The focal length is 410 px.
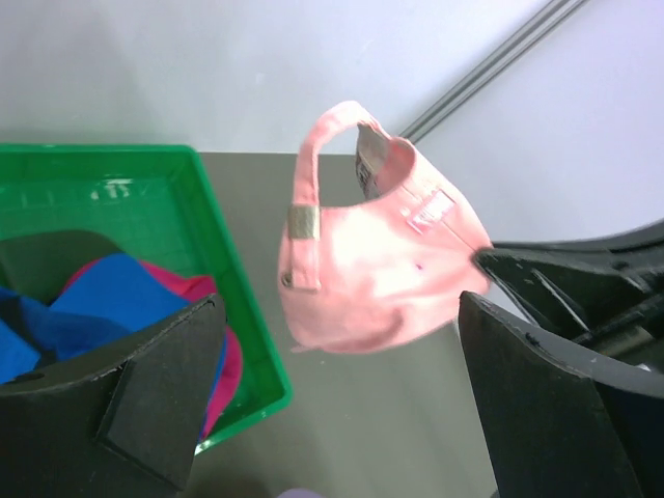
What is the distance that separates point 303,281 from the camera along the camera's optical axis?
251 millimetres

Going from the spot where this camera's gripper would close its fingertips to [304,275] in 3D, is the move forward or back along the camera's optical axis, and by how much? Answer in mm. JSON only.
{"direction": "forward", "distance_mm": 101}

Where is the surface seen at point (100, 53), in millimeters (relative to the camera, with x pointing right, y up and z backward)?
(-245, 202, -413)

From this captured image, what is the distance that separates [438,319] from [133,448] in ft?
0.672

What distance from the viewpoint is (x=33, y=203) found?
46.5 centimetres

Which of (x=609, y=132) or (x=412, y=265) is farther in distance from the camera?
(x=609, y=132)

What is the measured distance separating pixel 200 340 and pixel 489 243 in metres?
0.202

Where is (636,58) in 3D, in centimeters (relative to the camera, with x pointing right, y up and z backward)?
(45.3, 28.9, -60.7)

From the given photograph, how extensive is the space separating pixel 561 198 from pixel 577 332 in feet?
1.761

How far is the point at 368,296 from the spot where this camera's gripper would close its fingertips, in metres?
0.100

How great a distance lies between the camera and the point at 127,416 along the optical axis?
0.269ft

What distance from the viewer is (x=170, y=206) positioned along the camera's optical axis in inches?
22.48

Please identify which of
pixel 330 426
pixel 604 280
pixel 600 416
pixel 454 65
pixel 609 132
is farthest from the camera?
pixel 454 65

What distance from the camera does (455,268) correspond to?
262 millimetres

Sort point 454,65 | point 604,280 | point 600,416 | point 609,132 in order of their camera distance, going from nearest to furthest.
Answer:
point 600,416, point 604,280, point 609,132, point 454,65

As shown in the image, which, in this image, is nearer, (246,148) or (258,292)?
(258,292)

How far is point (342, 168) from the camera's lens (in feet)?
2.791

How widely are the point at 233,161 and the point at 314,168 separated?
46.8 cm

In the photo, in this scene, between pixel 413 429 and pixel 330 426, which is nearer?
pixel 330 426

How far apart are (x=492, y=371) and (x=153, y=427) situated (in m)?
0.089

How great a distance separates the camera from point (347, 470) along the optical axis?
1.843 ft

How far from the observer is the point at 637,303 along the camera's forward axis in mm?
226

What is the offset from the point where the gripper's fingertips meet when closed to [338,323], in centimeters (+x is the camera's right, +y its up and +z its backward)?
(0.0, -2.8, -11.1)

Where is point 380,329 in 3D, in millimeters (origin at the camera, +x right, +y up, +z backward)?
(27, -50, -256)

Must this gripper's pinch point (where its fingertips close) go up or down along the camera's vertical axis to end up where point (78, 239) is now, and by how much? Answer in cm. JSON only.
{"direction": "up", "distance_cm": 3.1}

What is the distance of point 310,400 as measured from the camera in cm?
57.5

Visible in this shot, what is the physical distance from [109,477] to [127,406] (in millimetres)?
13
